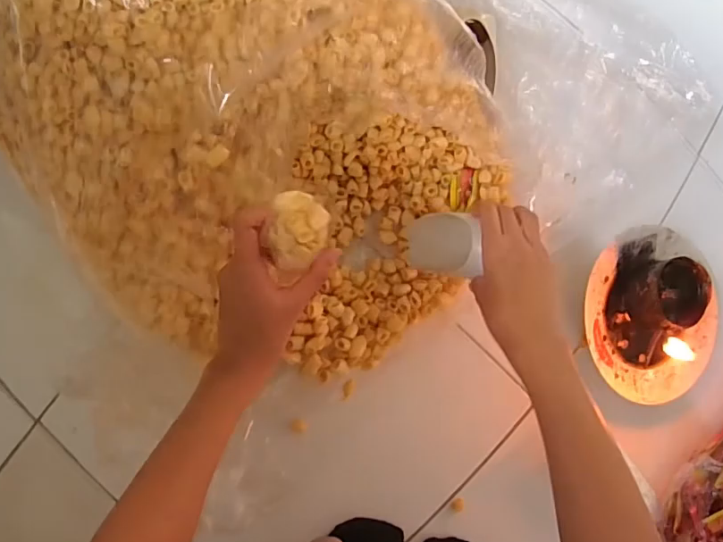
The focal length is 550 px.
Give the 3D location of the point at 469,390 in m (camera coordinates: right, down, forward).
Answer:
(0.113, 0.121, 0.551)

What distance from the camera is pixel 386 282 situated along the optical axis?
0.547 m

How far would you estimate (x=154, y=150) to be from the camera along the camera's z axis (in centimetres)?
43.7

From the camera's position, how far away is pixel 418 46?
19.48 inches

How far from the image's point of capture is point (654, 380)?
22.07 inches

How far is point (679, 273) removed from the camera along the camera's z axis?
521mm

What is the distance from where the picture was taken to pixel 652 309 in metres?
0.515

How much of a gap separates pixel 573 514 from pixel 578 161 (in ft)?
1.202

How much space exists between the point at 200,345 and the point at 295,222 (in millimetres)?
186

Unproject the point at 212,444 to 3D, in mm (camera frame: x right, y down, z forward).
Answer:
(-101, 120, 356)

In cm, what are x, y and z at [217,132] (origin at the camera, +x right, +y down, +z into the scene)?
(-12.3, -12.3, 45.9)

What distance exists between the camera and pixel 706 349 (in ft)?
1.839

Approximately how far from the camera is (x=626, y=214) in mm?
583

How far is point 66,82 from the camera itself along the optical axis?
1.285ft
